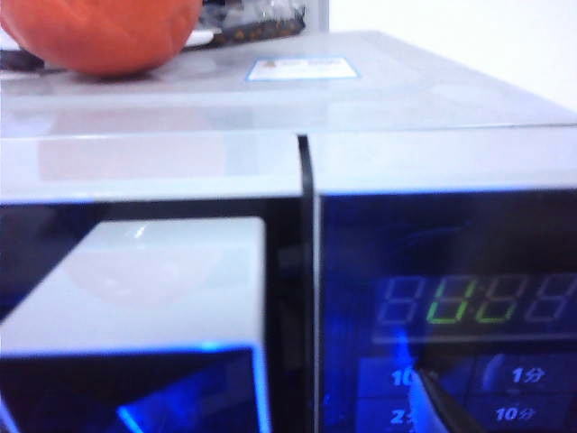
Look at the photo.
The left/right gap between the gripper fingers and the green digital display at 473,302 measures 0.048 metres right.
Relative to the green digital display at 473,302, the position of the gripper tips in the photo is lower.
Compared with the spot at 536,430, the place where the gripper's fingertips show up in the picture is higher.
